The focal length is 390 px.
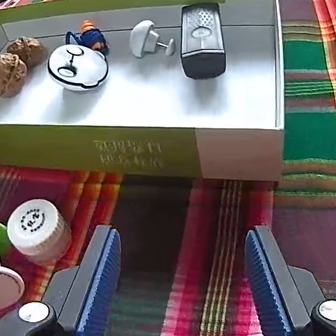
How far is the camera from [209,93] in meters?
0.232

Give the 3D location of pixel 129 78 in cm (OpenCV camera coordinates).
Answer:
(-2.6, -6.0, 25.7)

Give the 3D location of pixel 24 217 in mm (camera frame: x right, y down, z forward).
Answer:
(-68, 24, 175)

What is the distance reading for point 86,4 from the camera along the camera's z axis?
28.8 centimetres

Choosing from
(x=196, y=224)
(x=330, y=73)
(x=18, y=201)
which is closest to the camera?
(x=196, y=224)

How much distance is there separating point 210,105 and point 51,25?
171 mm

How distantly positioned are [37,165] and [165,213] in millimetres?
81

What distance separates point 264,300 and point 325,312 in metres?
0.018

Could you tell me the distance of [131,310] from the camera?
15.7 cm

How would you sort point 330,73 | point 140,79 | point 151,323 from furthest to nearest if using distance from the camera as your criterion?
point 140,79 → point 330,73 → point 151,323

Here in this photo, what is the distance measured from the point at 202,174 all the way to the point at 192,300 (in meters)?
0.062

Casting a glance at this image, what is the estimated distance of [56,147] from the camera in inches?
7.71

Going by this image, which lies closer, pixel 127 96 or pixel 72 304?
pixel 72 304

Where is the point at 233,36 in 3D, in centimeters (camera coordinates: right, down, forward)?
(4.7, -9.4, 26.7)

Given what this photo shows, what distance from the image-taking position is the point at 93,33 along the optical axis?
0.271 metres

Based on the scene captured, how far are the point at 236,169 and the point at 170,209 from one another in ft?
0.120

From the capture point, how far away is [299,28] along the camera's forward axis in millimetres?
267

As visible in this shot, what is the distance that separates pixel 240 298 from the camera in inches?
6.01

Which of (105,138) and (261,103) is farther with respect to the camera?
(261,103)

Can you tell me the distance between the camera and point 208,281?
160mm

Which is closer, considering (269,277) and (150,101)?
(269,277)

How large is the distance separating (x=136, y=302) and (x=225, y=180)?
7.2cm

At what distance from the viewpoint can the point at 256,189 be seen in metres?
0.184
